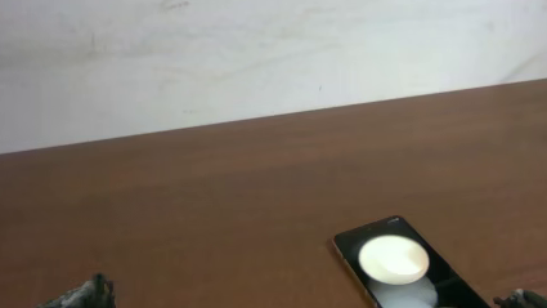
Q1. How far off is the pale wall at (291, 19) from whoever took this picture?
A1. 57.1 cm.

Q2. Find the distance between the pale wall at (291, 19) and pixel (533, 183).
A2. 36.2 cm.

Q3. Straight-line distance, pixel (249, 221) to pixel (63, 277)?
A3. 16.5 cm.

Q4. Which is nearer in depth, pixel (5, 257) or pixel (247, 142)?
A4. Pixel (5, 257).

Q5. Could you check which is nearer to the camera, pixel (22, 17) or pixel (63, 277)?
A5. Pixel (63, 277).

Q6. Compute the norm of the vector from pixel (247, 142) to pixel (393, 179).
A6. 20.6 cm.

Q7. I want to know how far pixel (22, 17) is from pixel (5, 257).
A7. 29.6 cm.

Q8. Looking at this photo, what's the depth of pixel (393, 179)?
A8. 44.2 cm.

